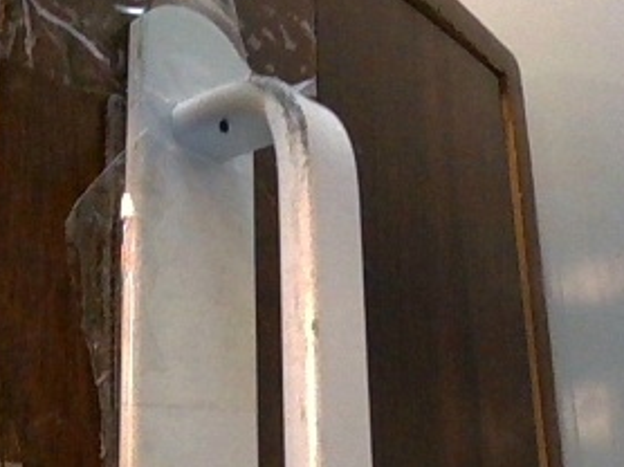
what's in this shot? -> A close-up of a worn, pale pull handle on a backing plate, fixed to a dark brown wood-look panel with bits of clear plastic film around it.
Based on this photo, what's the distance between the spot @ (x=52, y=209) and pixel (x=461, y=63) in inches? A rough figure will do. -> 7
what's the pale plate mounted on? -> It's mounted on a dark brown wood-look panel.
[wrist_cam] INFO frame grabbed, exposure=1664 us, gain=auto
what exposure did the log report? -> The log reports an exposure of 1664 us.
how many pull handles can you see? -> There is one pull handle in view.
